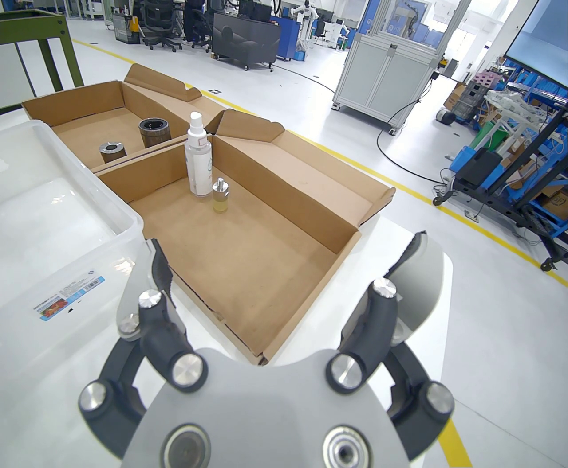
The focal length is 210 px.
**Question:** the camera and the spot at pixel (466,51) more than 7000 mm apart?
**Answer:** Nope

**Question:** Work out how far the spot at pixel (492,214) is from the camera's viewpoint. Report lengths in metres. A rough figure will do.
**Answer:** About 1.81 m.

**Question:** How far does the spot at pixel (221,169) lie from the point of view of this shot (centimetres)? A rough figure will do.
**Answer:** Roughly 45 cm.

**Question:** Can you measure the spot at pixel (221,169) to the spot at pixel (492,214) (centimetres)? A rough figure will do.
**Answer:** Around 249 cm.

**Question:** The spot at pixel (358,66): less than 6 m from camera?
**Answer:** Yep

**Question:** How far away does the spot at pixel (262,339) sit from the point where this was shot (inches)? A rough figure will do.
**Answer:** The spot at pixel (262,339) sits about 10 in away.

